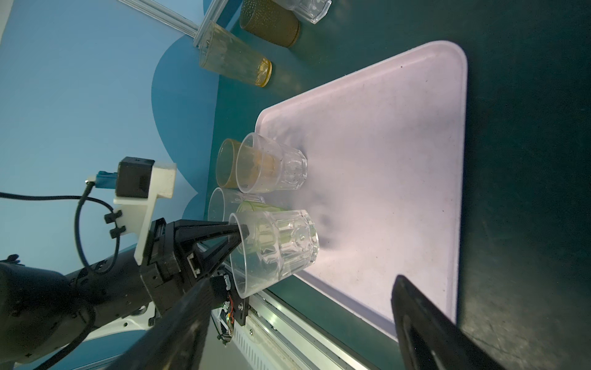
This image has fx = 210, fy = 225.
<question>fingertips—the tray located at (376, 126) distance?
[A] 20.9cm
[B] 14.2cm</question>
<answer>A</answer>
